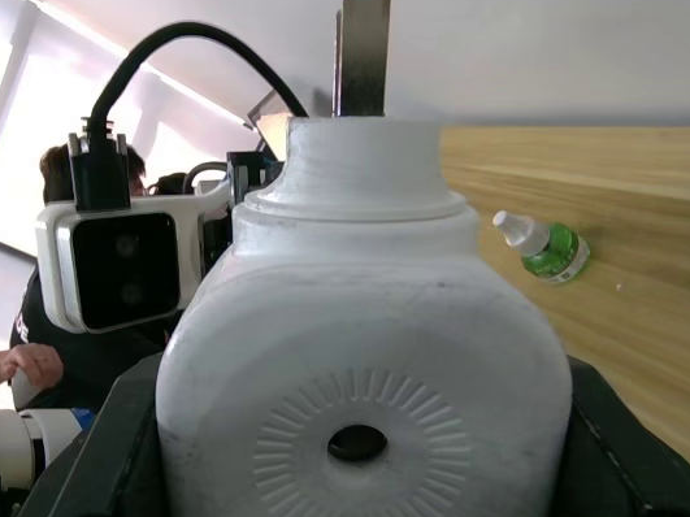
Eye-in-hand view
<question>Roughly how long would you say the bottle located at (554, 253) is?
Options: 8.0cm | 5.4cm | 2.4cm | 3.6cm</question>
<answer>8.0cm</answer>
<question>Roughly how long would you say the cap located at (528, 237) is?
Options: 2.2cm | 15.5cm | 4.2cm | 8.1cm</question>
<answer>4.2cm</answer>
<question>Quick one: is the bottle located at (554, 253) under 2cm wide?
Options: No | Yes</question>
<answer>No</answer>
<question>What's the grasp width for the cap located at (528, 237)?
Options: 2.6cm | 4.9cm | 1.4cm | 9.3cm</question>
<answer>2.6cm</answer>
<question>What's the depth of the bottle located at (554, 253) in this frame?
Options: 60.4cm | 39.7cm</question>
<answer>39.7cm</answer>
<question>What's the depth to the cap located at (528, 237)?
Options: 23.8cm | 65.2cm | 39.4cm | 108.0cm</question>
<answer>39.4cm</answer>
